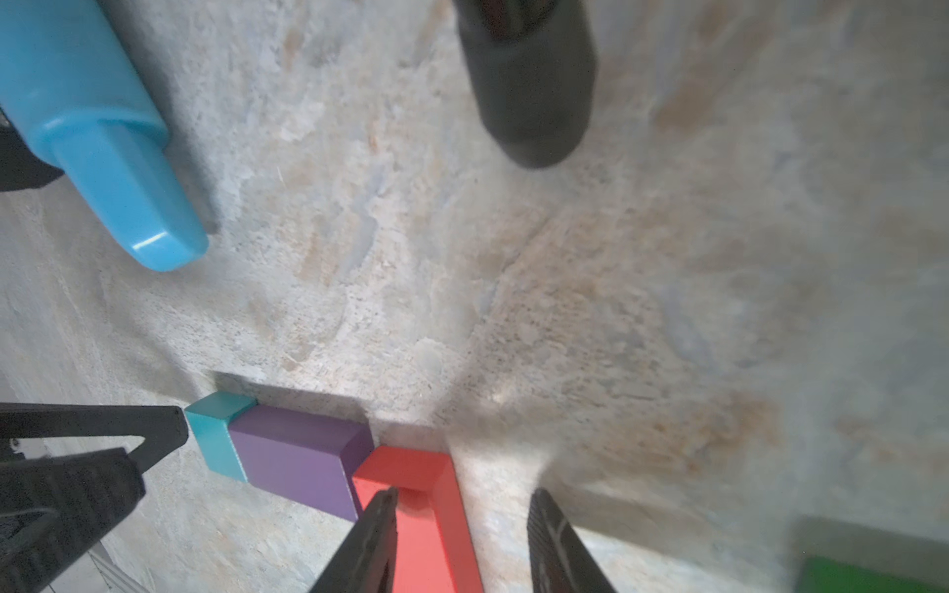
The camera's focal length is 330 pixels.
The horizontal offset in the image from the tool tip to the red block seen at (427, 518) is 1 cm to the left.
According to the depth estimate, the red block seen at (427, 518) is 10 cm from the camera.
